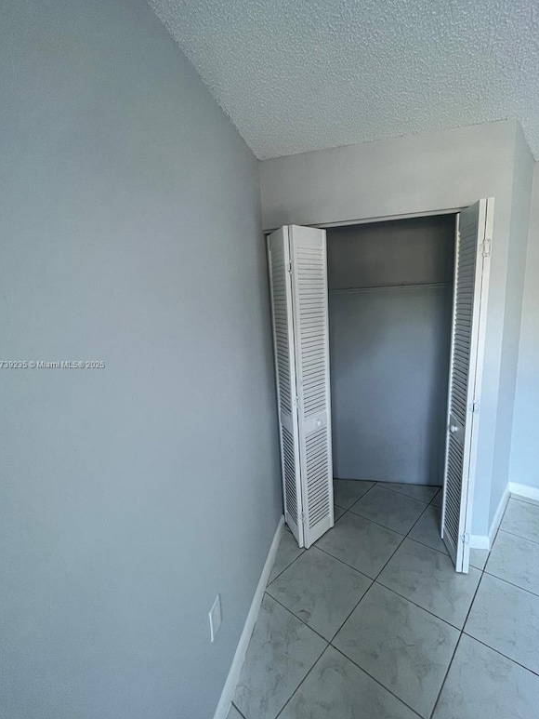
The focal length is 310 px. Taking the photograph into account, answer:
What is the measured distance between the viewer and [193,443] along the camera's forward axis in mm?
1117

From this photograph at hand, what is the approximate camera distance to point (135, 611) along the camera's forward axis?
2.70 ft

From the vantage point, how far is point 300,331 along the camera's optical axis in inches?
72.2

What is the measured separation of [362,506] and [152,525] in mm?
2046

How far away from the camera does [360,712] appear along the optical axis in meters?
1.21

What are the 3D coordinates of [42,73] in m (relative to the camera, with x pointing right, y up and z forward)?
(-0.42, 0.54, 0.61)

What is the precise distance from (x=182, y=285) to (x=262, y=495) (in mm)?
1353

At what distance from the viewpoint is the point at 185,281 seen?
108cm

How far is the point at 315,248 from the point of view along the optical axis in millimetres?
1847

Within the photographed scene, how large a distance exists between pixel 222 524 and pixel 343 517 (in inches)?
54.5

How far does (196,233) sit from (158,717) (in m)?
1.51

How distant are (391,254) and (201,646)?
8.60 ft

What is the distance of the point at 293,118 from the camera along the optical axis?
1.50 m

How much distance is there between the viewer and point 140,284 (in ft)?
2.85

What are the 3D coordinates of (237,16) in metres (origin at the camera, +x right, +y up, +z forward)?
(-0.09, 1.03, 0.96)

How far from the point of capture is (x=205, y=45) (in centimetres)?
107

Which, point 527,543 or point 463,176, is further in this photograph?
point 527,543

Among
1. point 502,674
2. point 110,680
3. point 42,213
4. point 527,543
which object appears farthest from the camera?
point 527,543

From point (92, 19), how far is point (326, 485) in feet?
7.65

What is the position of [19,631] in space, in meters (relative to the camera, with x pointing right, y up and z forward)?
(-0.43, -0.47, 0.55)

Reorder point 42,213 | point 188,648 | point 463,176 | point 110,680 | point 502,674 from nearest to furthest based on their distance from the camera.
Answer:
point 42,213 < point 110,680 < point 188,648 < point 502,674 < point 463,176

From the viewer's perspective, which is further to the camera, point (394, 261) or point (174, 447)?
point (394, 261)

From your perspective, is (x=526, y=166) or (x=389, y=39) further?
(x=526, y=166)
